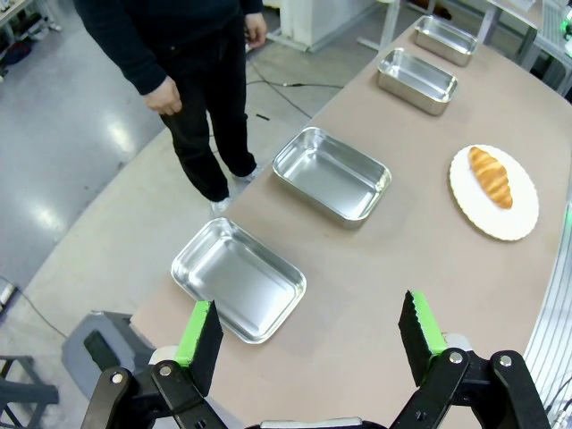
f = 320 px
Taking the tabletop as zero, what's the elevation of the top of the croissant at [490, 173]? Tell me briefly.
Its top is 44 mm up.
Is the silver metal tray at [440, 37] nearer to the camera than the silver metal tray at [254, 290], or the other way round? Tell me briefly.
The silver metal tray at [254, 290] is closer to the camera.
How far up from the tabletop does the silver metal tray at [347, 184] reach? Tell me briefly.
It stands 51 mm high.
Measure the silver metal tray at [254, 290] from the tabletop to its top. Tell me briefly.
It's 50 mm tall.
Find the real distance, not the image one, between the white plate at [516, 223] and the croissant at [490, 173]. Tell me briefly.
114 mm
